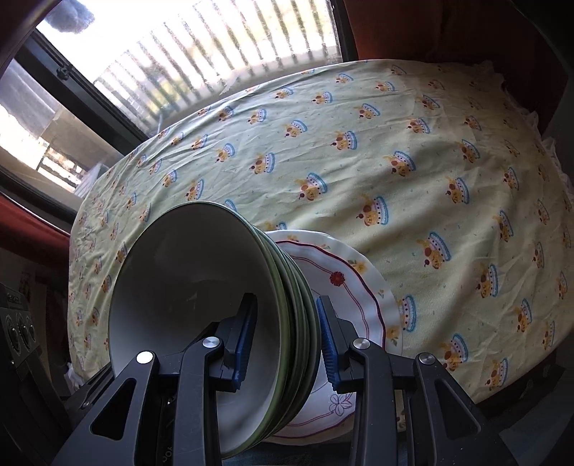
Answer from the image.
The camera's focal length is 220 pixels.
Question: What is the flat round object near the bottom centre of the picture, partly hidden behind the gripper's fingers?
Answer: A white plate with a red trim

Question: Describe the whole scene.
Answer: A black gripper is at a stack of bowls, seen tilted on the left, with a white, red-trimmed plate beside and beneath it. They are on a surface covered with a pale yellow cloth printed with small repeating colourful figures. Bright light comes in through a window at the top left.

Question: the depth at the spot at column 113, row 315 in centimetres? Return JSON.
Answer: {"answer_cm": 10.5}

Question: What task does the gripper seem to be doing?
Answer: It seems to be handling a stack of bowls over a plate.

